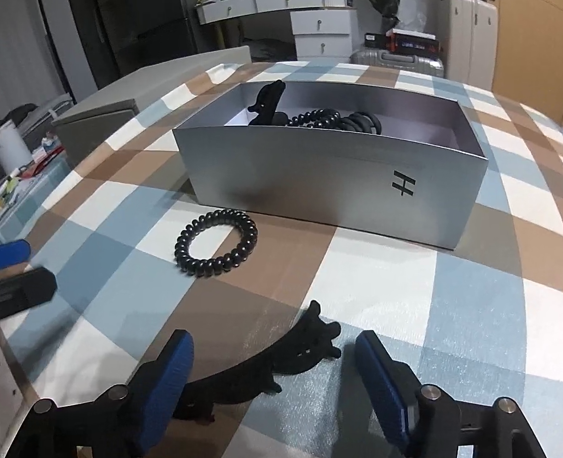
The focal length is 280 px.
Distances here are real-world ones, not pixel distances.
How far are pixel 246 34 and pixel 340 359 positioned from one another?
2.35 metres

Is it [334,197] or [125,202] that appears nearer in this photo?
[334,197]

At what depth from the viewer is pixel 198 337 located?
0.13 metres

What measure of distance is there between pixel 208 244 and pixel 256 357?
3.39 inches

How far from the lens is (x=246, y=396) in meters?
0.10

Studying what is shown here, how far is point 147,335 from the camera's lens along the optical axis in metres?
0.13

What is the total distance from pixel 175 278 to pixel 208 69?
48.2 centimetres

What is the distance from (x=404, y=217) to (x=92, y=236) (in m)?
0.24

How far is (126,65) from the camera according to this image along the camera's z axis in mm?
1894

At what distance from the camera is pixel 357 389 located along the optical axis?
0.341ft

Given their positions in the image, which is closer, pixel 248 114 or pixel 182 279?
pixel 182 279

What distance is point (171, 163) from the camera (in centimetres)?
26.7

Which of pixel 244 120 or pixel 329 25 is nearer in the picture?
pixel 244 120

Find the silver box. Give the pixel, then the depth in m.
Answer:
(314, 184), 0.158 m

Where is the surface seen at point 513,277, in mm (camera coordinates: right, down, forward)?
(143, 25, 130)

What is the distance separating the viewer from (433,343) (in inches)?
4.44

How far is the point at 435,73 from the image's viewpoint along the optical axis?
1075mm

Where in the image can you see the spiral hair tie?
[216, 243]

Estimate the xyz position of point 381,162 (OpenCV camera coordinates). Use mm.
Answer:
(50, -34, 133)
